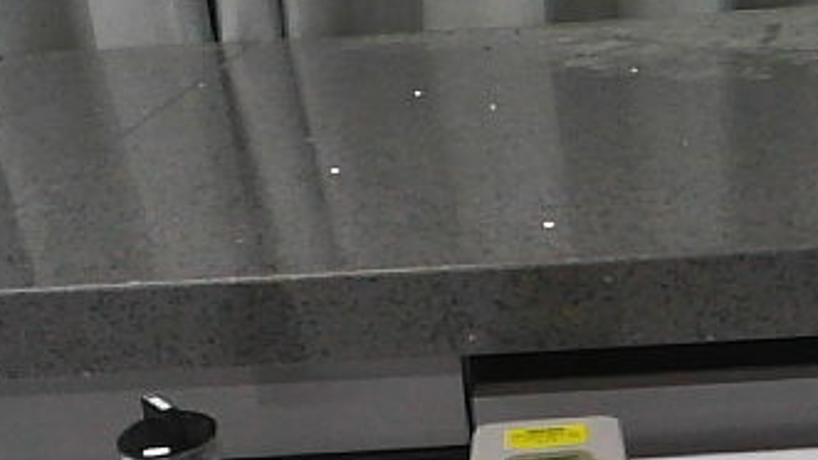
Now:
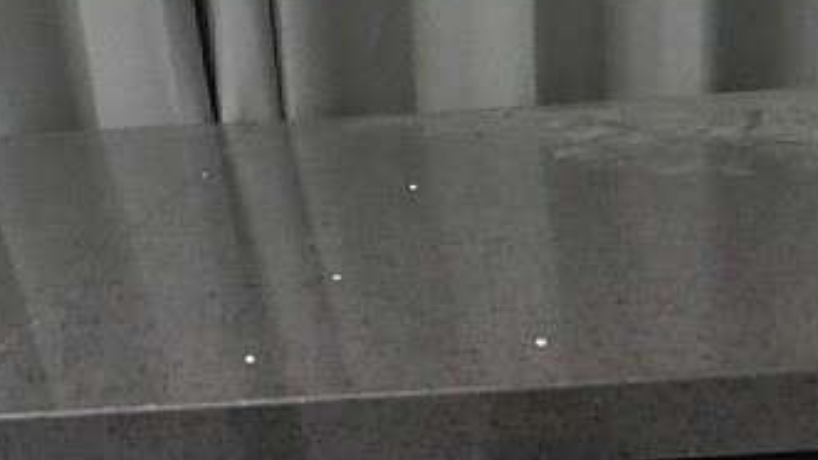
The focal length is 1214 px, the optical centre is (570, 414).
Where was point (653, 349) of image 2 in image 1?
[668, 229]
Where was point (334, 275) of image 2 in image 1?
[332, 169]
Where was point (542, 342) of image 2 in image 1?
[549, 224]
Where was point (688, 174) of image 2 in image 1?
[704, 79]
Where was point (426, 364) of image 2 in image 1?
[426, 244]
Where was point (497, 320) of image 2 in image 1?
[503, 205]
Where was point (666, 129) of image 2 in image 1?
[681, 42]
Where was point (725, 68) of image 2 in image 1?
out of view
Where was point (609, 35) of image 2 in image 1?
out of view
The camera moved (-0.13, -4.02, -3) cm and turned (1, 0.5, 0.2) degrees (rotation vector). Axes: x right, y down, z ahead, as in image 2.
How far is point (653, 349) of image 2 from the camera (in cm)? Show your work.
Match in image 1: (668, 229)
Lens distortion: small
Without the rotation = (668, 229) rotated by (-1, -0.5, -0.2) degrees = (657, 250)
Disparity in y = 250 - 349 = -99 px
Pixels from centre = 250 - 414 = -164 px
Depth = (focal length · move down - pixels from centre · move ahead) / disparity = (1214 · (-4.02) - (-164) · (-3)) / (-99) = (-4880.28 - 492) / (-99) = -5372.28 / (-99) = 54.3 cm
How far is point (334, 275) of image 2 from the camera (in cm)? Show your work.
Match in image 1: (332, 169)
Lens distortion: small
Without the rotation = (332, 169) rotated by (-1, -0.5, -0.2) degrees = (321, 191)
Disparity in y = 191 - 275 = -84 px
Pixels from centre = 191 - 414 = -223 px
Depth = (focal length · move down - pixels from centre · move ahead) / disparity = (1214 · (-4.02) - (-223) · (-3)) / (-84) = (-4880.28 - 669) / (-84) = -5549.28 / (-84) = 66.1 cm
